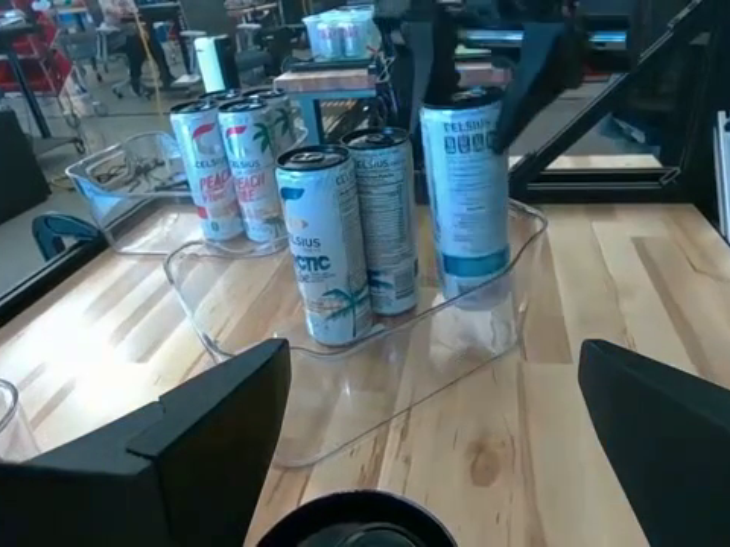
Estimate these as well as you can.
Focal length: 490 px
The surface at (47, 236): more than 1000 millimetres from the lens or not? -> no
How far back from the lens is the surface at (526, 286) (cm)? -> 47.4 centimetres
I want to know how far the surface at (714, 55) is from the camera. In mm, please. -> 506 millimetres
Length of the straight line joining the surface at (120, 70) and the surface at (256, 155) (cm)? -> 449.1 centimetres
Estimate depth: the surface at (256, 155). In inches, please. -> 21.7 inches
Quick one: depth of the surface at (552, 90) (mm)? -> 307 millimetres
